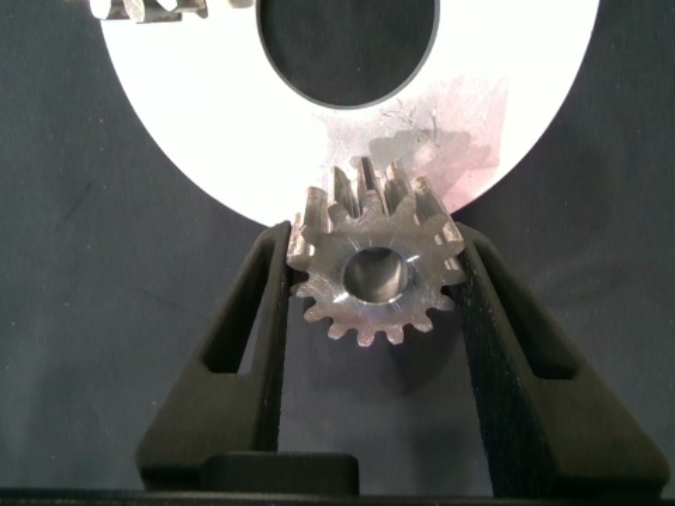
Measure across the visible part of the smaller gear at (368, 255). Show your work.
Physical span ≈ 3.8 cm
Edge pixels: (293, 291), (449, 217)
Span in the image = √((449 − 293)² + (291 − 217)²) = 173 px
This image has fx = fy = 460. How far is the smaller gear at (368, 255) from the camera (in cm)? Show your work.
Distance from the camera = focal length × physical span ÷ span in the image = 460 × 3.8 ÷ 173 = 10.1 cm
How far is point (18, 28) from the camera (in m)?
0.132
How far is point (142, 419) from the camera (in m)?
0.204
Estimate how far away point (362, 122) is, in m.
0.140
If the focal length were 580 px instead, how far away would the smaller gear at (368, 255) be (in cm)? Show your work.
Distance from the camera = focal length × physical span ÷ span in the image = 580 × 3.8 ÷ 173 = 12.7 cm
